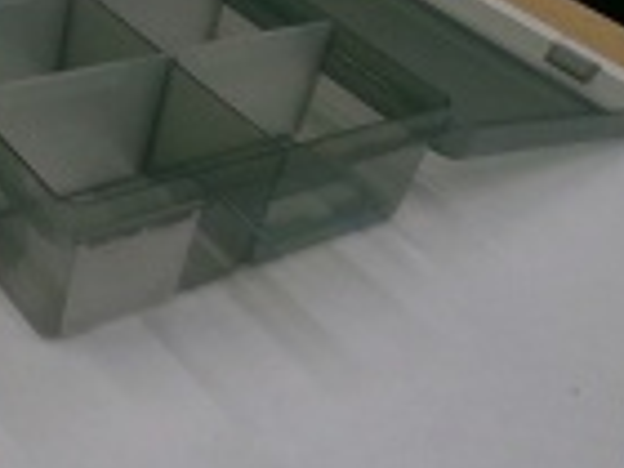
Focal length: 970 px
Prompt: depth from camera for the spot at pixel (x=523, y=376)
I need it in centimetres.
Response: 27.1 cm

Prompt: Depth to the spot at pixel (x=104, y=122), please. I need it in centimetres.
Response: 25.7 cm

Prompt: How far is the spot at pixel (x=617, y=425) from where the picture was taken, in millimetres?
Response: 266 mm

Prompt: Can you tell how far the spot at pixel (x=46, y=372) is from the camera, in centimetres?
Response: 21.6 cm

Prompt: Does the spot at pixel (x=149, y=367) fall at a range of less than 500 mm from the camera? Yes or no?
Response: Yes

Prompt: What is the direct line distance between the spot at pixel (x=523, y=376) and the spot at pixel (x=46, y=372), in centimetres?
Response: 12.6 cm

